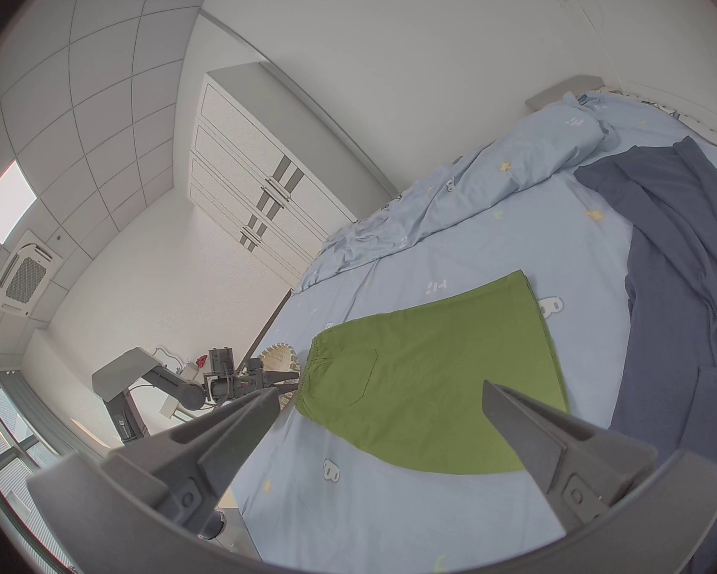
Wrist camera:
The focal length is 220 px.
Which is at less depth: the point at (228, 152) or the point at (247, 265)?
That would be the point at (228, 152).
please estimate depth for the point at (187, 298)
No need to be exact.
It's roughly 2.6 m from the lens.
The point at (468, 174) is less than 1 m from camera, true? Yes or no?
Yes.
